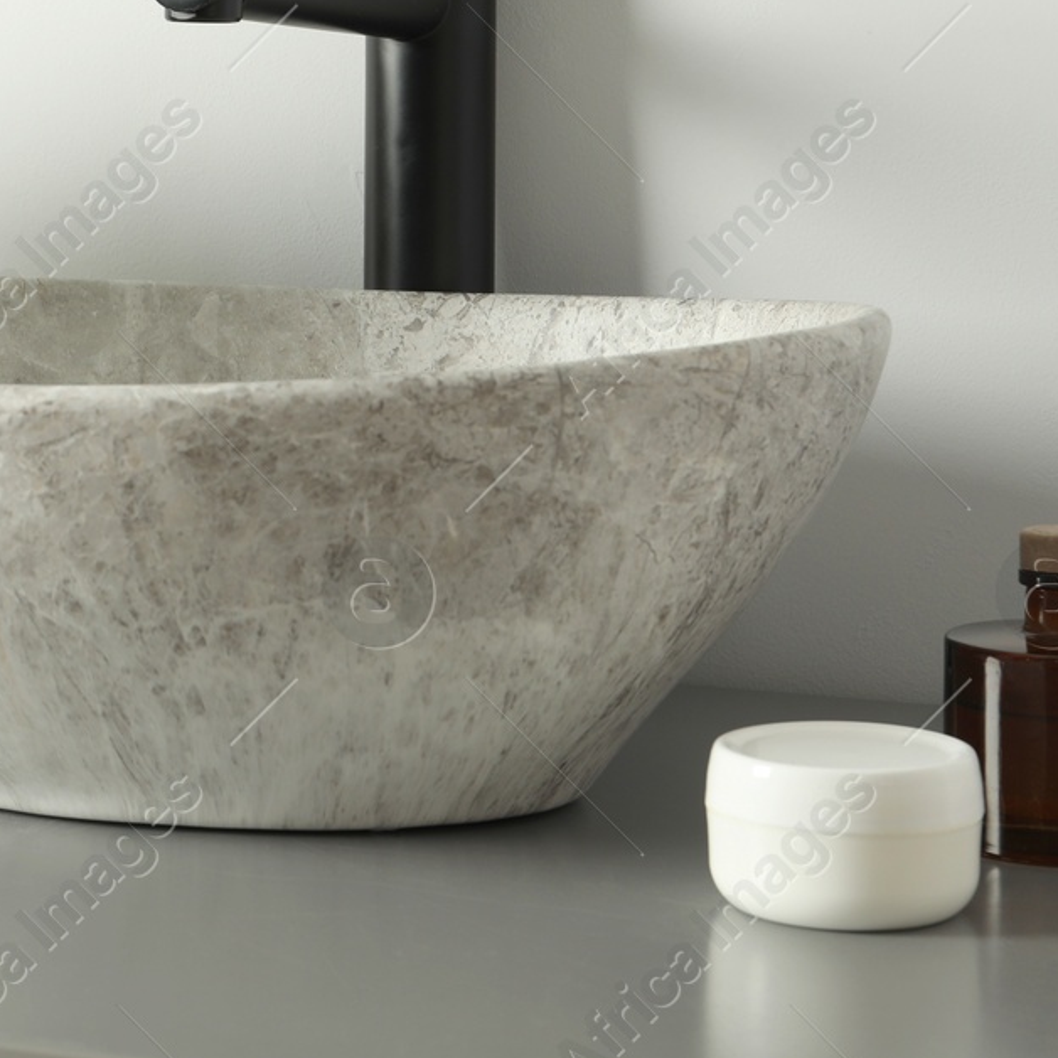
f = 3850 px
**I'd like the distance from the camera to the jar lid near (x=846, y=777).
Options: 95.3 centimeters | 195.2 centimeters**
95.3 centimeters

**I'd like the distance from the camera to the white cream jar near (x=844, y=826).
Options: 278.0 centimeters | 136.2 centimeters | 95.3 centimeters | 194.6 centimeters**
95.3 centimeters

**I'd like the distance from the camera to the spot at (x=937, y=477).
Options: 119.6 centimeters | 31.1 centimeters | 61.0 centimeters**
119.6 centimeters

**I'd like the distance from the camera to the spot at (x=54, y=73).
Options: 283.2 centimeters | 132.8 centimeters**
132.8 centimeters

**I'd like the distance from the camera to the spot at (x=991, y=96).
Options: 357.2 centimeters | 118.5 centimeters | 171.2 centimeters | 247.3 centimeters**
118.5 centimeters

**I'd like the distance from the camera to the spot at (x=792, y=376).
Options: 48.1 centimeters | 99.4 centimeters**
99.4 centimeters

